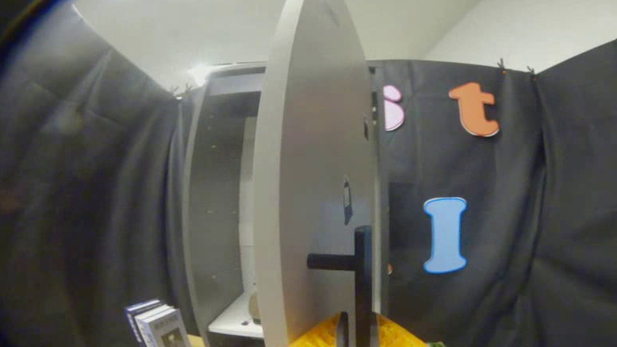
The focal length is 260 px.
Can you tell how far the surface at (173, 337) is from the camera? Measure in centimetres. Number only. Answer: 56.4
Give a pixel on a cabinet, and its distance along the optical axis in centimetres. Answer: (216, 201), 58.8 cm
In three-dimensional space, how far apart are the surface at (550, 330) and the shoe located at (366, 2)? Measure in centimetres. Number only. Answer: Not in frame.
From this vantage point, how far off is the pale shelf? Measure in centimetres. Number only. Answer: 45.2
